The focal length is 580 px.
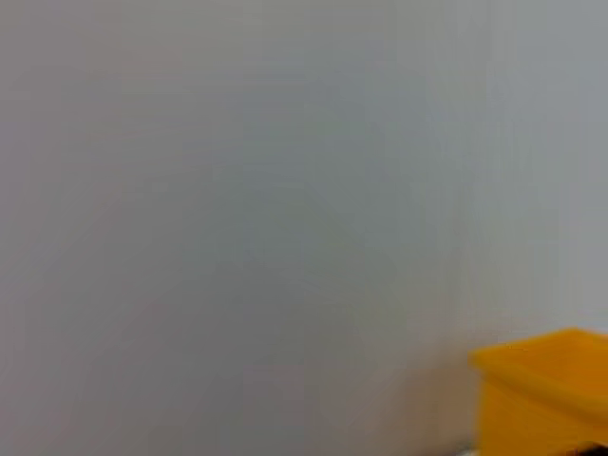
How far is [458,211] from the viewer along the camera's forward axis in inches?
18.58

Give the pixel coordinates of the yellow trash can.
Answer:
[541,389]

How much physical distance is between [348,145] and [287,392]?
17.2 cm

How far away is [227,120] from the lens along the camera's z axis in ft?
1.070

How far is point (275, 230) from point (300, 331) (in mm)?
76

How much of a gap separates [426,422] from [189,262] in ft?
0.923

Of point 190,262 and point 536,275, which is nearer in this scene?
point 190,262

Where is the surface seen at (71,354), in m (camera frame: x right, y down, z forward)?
(-0.116, 0.064, 0.300)

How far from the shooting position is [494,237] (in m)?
0.509

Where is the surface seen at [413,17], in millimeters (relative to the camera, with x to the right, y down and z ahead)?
(79, -145, 398)

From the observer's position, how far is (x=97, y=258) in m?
0.298

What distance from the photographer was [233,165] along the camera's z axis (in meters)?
0.334

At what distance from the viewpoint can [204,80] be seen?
0.313m

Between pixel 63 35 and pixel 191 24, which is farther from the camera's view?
pixel 191 24

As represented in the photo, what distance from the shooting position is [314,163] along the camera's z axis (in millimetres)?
370

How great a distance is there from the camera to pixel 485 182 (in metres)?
0.486

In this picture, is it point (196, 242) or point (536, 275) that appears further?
point (536, 275)

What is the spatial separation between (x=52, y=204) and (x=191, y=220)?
7.3 cm
